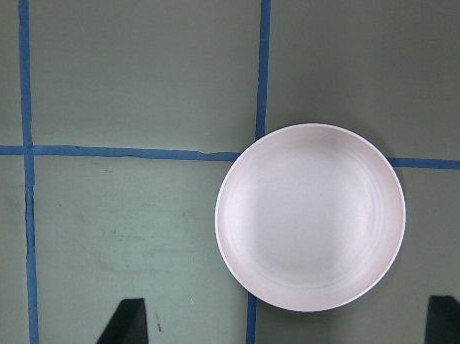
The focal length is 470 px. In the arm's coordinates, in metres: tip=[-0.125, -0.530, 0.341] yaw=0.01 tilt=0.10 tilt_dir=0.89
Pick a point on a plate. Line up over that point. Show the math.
Plate: at (311, 204)
Going straight down, the gripper lands at: (250, 192)
Error right in the picture ≈ 0.065 m
Error up in the picture ≈ -0.014 m
Picture right, in the arm's axes = (cos(yaw), sin(yaw)) = (cos(0.01), sin(0.01)) = (1.000, 0.010)
Picture up, in the arm's axes = (-sin(yaw), cos(yaw)) = (-0.010, 1.000)
Move = error right * picture right + error up * picture up = 0.065 * (1.000, 0.010) + (-0.014) * (-0.010, 1.000) = (0.065, -0.013) m
New position = tip + move = (-0.125, -0.530) + (0.065, -0.013) = (-0.060, -0.543) m
Length of the move = sqrt(0.065^2 + (-0.013)^2) = 0.066 m
Already lined up (within 0.02 m)? 0.066 >= 0.02, so no
